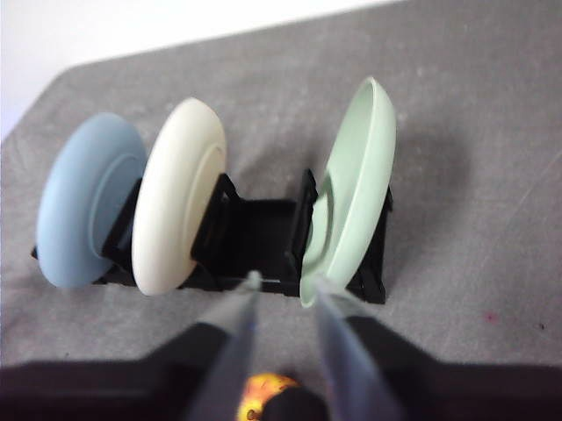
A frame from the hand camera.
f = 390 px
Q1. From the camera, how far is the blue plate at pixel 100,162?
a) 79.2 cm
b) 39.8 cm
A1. b) 39.8 cm

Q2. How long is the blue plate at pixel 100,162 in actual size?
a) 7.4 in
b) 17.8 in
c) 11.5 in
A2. a) 7.4 in

